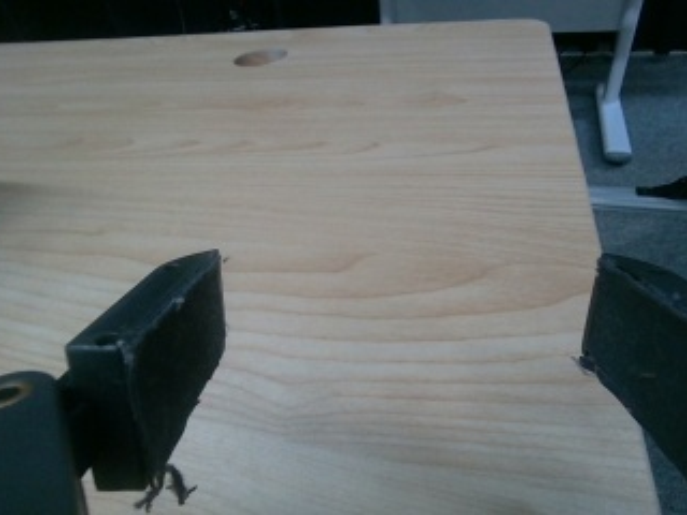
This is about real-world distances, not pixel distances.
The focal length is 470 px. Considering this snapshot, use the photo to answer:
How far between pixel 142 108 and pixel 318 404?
12.11 inches

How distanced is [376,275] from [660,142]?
57.92 inches

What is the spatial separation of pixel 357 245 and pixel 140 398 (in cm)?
14.5

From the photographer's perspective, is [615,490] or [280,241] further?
[280,241]

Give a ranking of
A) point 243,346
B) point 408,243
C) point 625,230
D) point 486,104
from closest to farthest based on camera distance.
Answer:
point 243,346 → point 408,243 → point 486,104 → point 625,230

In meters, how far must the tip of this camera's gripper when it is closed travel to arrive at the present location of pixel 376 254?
0.087

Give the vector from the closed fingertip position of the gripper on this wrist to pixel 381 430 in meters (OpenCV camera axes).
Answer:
(-0.001, 0.045, 0.025)

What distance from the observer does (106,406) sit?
0.064 m

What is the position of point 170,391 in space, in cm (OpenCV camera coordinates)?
(-2.7, 2.1, 7.4)

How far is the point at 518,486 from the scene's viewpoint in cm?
12.0

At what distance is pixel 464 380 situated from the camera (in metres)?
0.147

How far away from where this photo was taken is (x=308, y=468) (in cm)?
13.1

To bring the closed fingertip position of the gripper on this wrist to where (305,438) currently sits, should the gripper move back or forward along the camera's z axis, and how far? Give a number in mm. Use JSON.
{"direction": "forward", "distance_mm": 26}

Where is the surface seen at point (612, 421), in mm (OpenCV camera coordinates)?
(77, 47, 130)

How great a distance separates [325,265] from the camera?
19.7cm

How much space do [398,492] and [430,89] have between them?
0.920 feet

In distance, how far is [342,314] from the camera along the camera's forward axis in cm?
17.4

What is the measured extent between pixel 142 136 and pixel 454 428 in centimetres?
28.6

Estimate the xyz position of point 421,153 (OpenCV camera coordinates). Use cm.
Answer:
(4.4, -5.8, 26.0)

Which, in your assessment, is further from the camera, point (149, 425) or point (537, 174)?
point (537, 174)

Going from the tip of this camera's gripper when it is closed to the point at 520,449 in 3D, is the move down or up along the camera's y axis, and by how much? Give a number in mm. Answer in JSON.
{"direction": "down", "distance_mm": 47}

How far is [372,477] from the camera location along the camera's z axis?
127mm

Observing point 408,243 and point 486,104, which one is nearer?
point 408,243

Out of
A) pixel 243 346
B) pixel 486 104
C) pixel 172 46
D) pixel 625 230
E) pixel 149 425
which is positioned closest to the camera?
pixel 149 425

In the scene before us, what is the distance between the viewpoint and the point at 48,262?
222 millimetres

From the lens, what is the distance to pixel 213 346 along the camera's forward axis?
0.090m

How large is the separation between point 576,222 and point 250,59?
34.1 centimetres
